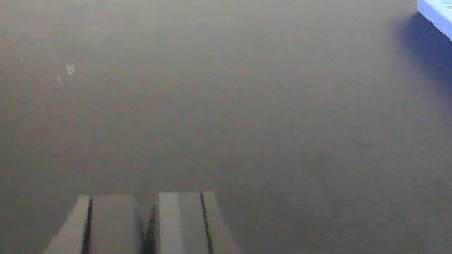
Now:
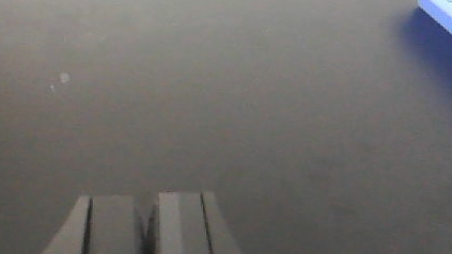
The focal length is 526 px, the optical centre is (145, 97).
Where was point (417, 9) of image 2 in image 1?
[416, 13]
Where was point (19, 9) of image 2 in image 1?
[26, 1]
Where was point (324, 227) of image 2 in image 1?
[321, 218]
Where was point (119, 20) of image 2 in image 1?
[124, 16]
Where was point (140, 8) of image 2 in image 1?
[145, 4]
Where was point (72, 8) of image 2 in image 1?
[78, 2]
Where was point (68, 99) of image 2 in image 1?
[74, 90]
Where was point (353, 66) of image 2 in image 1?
[352, 66]
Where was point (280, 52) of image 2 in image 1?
[281, 51]
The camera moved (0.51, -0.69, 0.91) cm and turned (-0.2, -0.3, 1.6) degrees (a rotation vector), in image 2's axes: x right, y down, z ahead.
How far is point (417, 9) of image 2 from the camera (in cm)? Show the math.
Match in image 1: (416, 13)
Lens distortion: small
With the camera's turn undone = (416, 13) rotated by (0.2, 0.3, -1.6) degrees = (417, 3)
Parallax in y = 3 − 9 = -6 px, too small to triangulate
Depth ≈ 53.7 cm
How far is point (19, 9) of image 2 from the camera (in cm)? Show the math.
Match in image 1: (26, 1)
Lens distortion: small
With the camera's turn undone = (26, 1) rotated by (0.2, 0.3, -1.6) degrees = (26, 3)
Parallax in x = 26 − 19 = 7 px, too small to triangulate
Depth ≈ 53.7 cm
